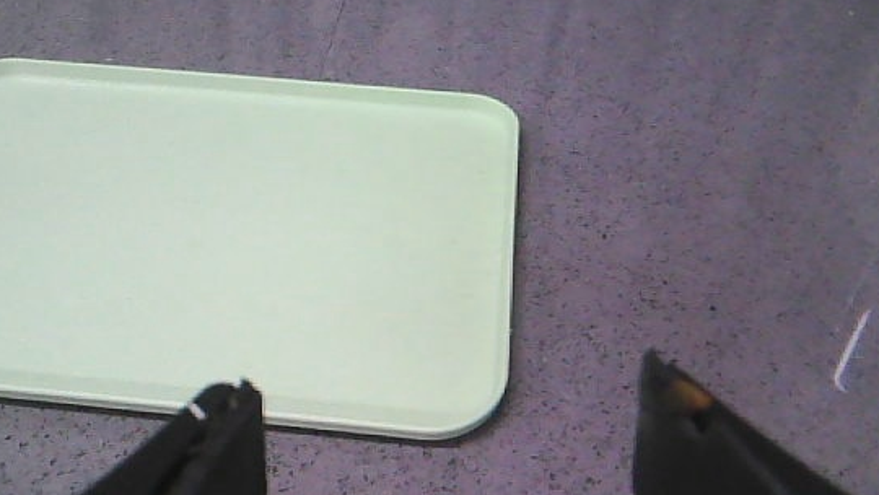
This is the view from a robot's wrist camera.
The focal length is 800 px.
Is the tray at (139,235) left or right of the robot hand?
A: left
B: right

A

Find the distance between the tray at (139,235) and the camera.
A: 44 cm
B: 8 cm
C: 14 cm
D: 25 cm

A

